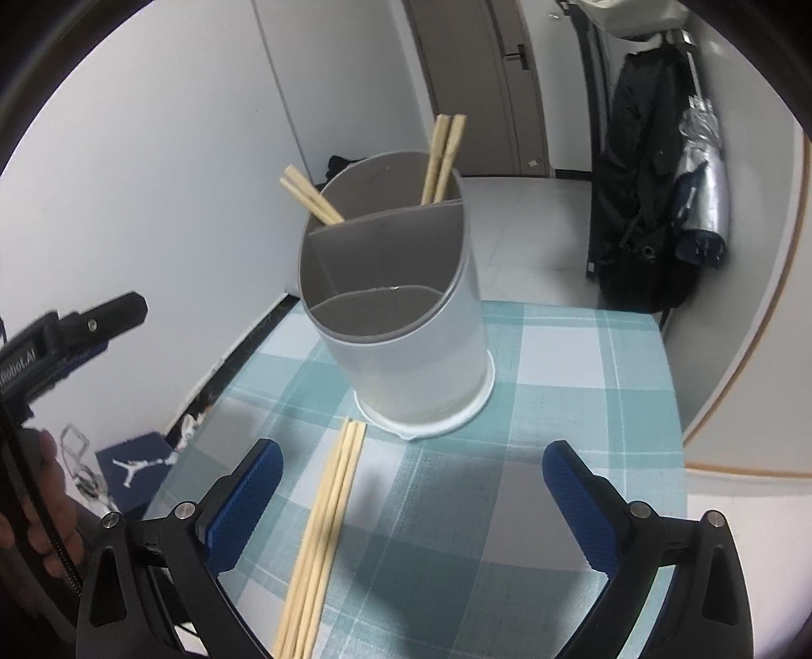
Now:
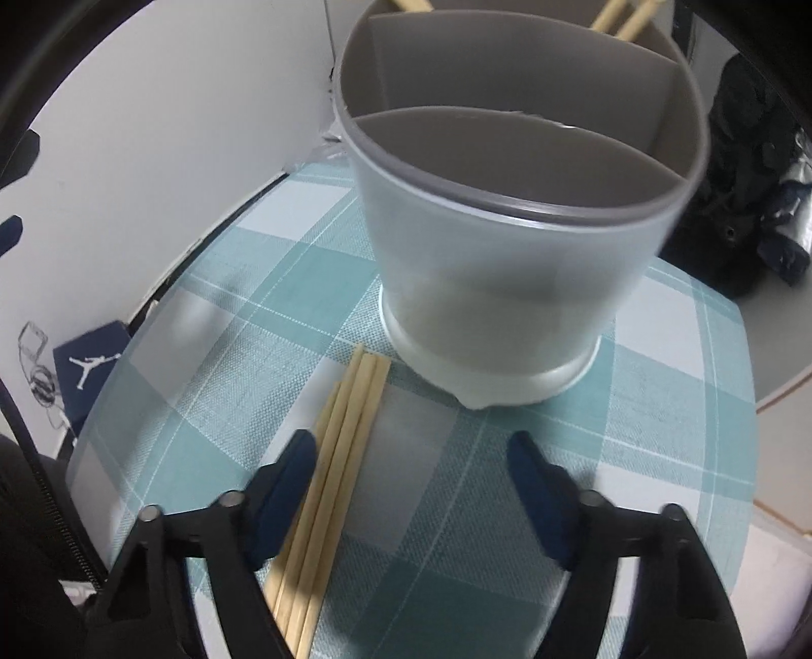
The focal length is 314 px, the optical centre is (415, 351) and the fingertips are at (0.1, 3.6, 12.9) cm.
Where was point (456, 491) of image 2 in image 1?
[407, 491]
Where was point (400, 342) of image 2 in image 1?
[366, 410]
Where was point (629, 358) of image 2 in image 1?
[528, 390]
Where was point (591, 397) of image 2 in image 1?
[496, 422]
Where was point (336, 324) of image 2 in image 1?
[334, 408]
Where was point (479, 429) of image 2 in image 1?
[420, 453]
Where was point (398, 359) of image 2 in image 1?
[369, 422]
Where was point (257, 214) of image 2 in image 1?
[272, 342]
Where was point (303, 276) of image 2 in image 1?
[310, 382]
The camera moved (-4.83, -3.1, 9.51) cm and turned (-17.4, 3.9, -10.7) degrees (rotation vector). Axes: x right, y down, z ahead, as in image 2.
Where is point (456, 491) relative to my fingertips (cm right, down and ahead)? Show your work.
In image 1: (407, 491)
Lens distortion: small
Corrected for the turn = (407, 491) rotated by (17.4, -3.9, 10.7) degrees = (372, 383)
Parallax in y = 383 - 491 = -108 px
Pixels from centre = 383 - 351 = 32 px
Depth = (focal length × move down - pixels from centre × move ahead) / parallax = (314 × (-3.1) - 32 × 9.51) / (-108) = (-973.4 - 304.32) / (-108) = -1277.72 / (-108) = 11.8 cm
Right of the camera ≈ 1.7 cm
Down from the camera ≈ 5.8 cm
From the fingertips = (right, down, depth) - fingertips = (1.7, 5.8, 11.8) - (0.1, 3.6, 12.9) = (1.6, 2.2, -1.1) cm
If I closed now, would that point be between the fingertips? maybe
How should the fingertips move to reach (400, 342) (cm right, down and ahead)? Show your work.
In image 1: (366, 410)
Lens distortion: small
Corrected for the turn = (366, 410) rotated by (17.4, -3.9, 10.7) degrees = (343, 302)
Parallax in x = 343 - 400 = -57 px
Pixels from centre = 343 - 415 = -72 px
Depth = (focal length × move right - pixels from centre × move ahead) / parallax = (314 × (-4.83) - (-72) × 9.51) / (-57) = (-1516.62 - (-684.72)) / (-57) = -831.9 / (-57) = 14.6 cm
Right of the camera = (x - centre x) × depth / focal length = (400 - 415) × 14.6 / 314 = -0.7 cm
Down from the camera = (y - centre y) × depth / focal length = (342 - 351) × 14.6 / 314 = -0.4 cm
From the fingertips = (right, down, depth) - fingertips = (-0.7, -0.4, 14.6) - (0.1, 3.6, 12.9) = (-0.8, -4.0, 1.7) cm
If I closed now, would that point be between the fingertips? no
